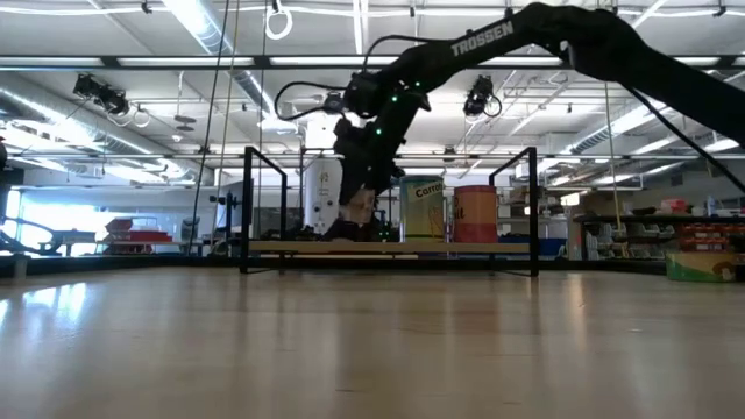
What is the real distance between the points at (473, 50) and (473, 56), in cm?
1.0
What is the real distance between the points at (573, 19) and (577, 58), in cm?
4.9
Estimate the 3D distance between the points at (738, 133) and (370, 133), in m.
0.460
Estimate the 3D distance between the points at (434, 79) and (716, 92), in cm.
35.1
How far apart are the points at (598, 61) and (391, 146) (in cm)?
30.6
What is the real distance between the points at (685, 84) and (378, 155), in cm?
39.9
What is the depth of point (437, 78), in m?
0.615
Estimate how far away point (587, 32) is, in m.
0.470
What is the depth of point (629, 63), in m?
0.461
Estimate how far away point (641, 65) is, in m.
0.456
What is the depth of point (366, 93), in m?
0.646
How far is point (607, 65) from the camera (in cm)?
47.4
